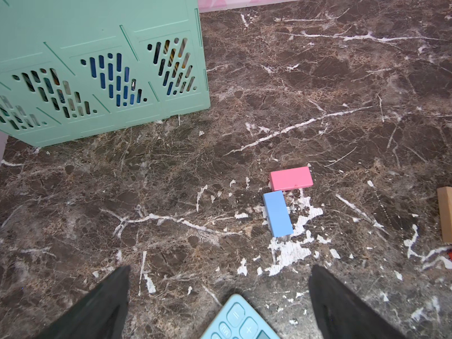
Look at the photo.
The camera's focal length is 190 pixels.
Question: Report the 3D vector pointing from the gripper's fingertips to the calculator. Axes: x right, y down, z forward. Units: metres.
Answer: (0.025, 0.132, 0.145)

